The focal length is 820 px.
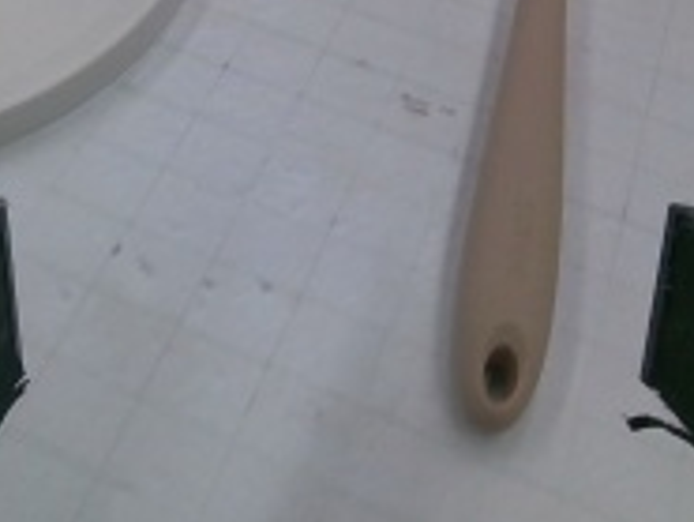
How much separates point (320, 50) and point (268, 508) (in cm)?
13.4

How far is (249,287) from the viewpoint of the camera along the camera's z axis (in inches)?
8.00

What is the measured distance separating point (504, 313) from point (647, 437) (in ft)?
0.15

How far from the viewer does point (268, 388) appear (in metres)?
0.19

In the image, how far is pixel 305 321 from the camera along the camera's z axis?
0.662 ft

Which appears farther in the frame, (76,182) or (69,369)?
(76,182)

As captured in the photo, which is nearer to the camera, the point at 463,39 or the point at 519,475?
the point at 519,475

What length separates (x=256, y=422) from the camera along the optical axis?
18.8 centimetres

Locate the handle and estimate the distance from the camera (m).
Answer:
[519, 189], 0.211 m

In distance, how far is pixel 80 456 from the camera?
177 mm

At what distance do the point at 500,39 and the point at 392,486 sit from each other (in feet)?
0.47

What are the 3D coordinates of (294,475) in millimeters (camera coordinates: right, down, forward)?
(-12, 47, 184)

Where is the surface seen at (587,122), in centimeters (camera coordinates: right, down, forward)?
(6.9, -4.1, 24.6)

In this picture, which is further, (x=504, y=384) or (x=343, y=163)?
(x=343, y=163)

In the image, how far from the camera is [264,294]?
203mm

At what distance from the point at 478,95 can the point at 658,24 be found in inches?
2.84

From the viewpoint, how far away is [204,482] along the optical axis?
18.0 centimetres

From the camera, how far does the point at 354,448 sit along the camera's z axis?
0.19 metres
